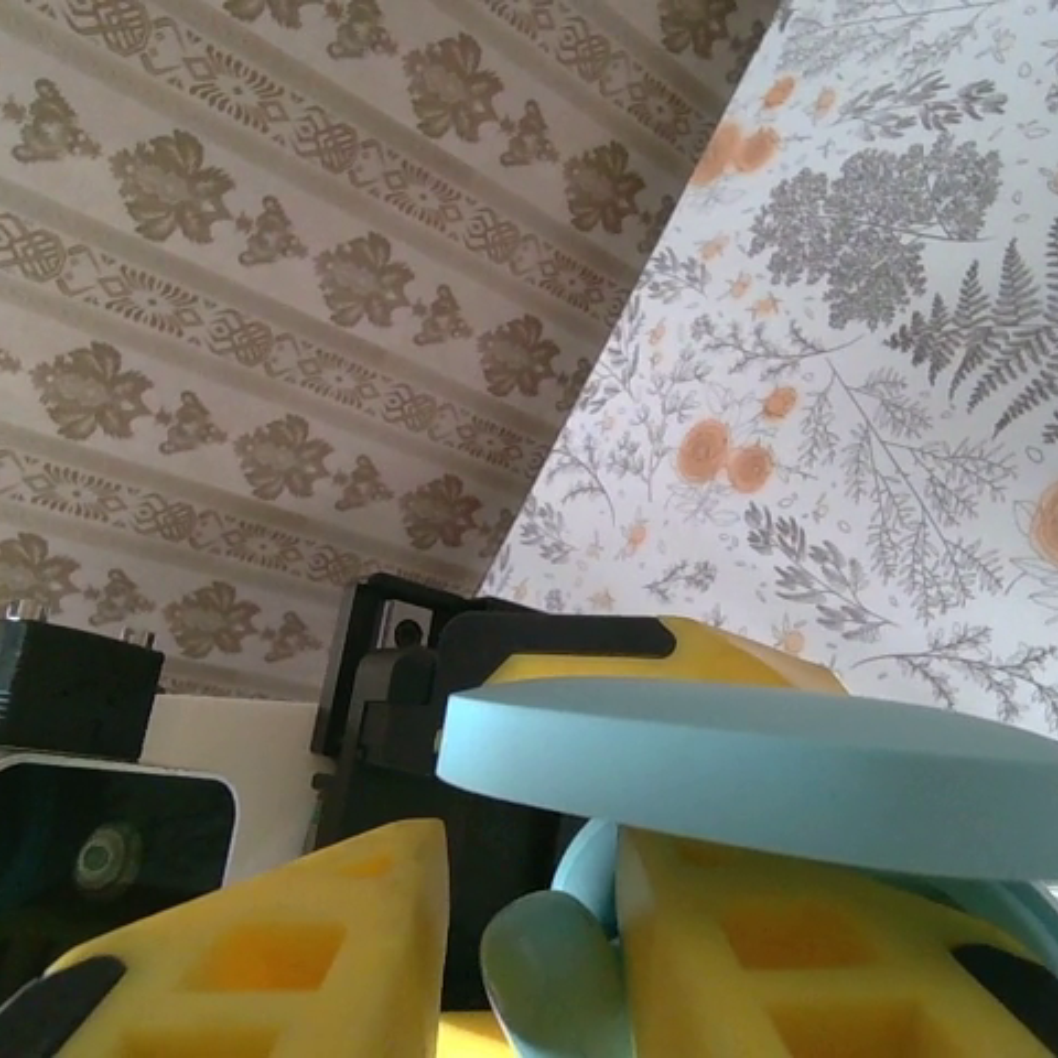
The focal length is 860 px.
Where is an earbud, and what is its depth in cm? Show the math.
Pixel: (552, 981)
Edge pixels: (485, 991), (619, 969)
Apparent size = sqrt((619 - 485)^2 + (991 - 969)^2) = 136 px
Physical size: about 1.4 cm
Depth = focal length * physical size / apparent size = 860 * 1.4 / 136 = 8.9 cm
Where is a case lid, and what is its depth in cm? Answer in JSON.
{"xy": [783, 750], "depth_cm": 5.8}
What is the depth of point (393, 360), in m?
0.64
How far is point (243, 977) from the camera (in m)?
0.07
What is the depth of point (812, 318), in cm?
47.2
